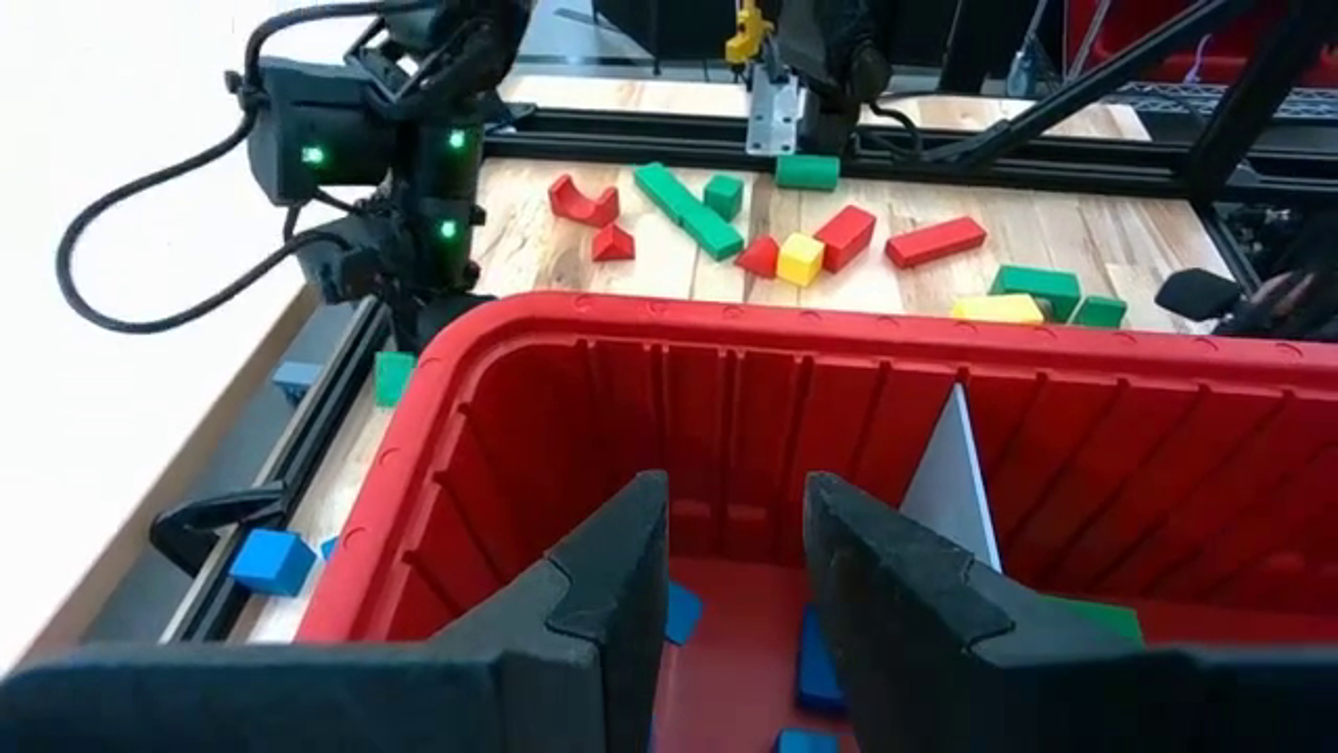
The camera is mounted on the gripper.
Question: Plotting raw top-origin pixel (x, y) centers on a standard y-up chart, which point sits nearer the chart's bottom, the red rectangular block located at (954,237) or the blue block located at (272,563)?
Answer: the red rectangular block

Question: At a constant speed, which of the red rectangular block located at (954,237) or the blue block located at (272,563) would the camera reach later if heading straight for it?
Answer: the red rectangular block

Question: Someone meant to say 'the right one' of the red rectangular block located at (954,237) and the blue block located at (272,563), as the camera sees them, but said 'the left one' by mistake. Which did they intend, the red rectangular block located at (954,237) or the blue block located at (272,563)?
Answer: the red rectangular block

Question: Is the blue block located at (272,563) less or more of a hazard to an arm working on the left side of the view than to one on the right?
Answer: more

